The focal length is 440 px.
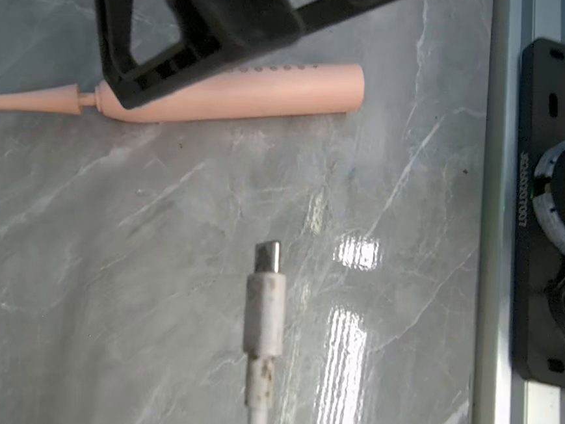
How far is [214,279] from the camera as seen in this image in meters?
0.217

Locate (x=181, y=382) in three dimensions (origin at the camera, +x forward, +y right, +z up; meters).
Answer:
(0.201, -0.048, -0.075)

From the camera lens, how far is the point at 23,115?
215mm

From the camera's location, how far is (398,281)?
24.0cm

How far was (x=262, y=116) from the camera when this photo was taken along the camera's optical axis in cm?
23.9

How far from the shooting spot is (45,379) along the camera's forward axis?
188 mm

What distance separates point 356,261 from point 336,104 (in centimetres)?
8.1

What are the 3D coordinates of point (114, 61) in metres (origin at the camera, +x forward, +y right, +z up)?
(0.134, -0.052, 0.043)

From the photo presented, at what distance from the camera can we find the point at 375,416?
0.219 meters

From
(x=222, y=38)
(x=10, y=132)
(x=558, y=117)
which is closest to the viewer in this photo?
(x=222, y=38)

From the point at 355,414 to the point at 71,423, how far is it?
0.438 feet

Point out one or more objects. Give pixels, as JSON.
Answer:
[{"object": "white charging cable", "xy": [259, 413]}]

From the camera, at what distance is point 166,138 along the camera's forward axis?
0.751 feet

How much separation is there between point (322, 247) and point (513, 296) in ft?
0.373

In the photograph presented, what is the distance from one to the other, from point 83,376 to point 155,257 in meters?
0.060

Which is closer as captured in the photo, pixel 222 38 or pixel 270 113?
pixel 222 38

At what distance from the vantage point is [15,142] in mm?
211

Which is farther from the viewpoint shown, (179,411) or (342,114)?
(342,114)
